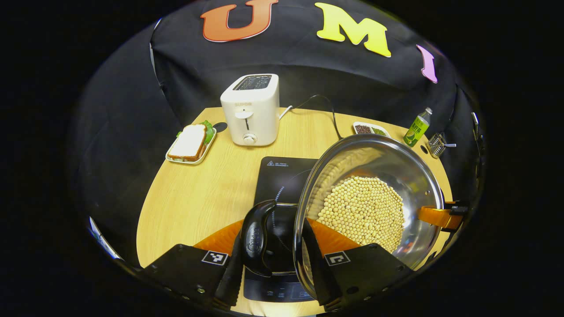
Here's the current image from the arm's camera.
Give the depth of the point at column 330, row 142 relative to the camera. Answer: 38.4 cm
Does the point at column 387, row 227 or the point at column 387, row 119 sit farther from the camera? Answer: the point at column 387, row 119
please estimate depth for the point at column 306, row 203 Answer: 12.2 cm
